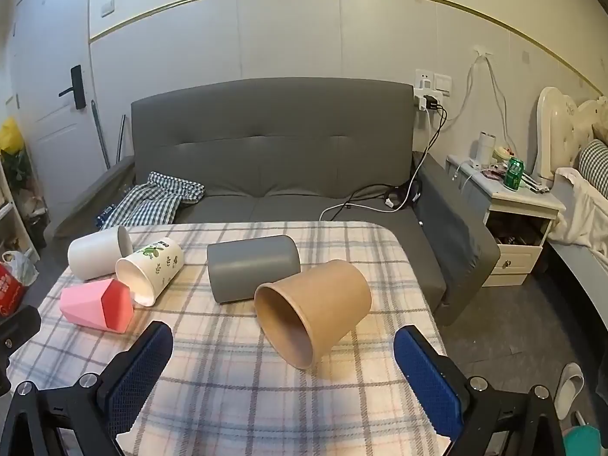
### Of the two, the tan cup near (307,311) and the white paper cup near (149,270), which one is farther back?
The white paper cup

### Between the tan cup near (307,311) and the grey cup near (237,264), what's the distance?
0.109 metres

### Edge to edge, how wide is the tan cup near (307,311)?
0.073 metres

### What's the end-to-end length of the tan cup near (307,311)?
0.114 metres

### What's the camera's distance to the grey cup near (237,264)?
0.281 metres

